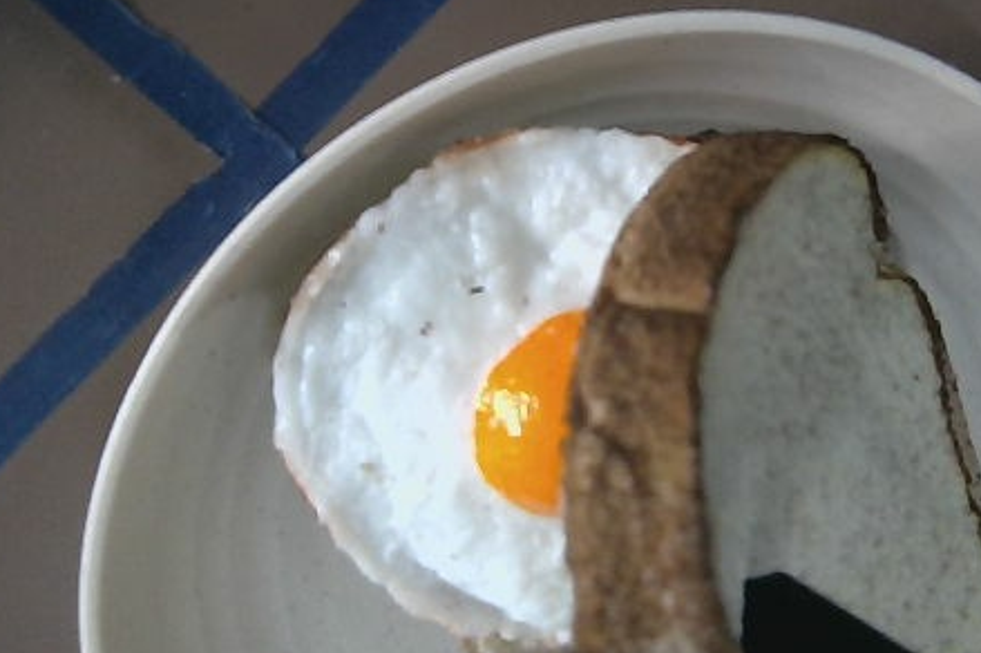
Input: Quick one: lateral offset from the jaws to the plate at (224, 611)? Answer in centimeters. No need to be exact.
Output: Left by 8cm.
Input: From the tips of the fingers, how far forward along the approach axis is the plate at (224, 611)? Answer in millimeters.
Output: 20mm.
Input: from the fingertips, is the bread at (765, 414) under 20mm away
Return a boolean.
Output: False
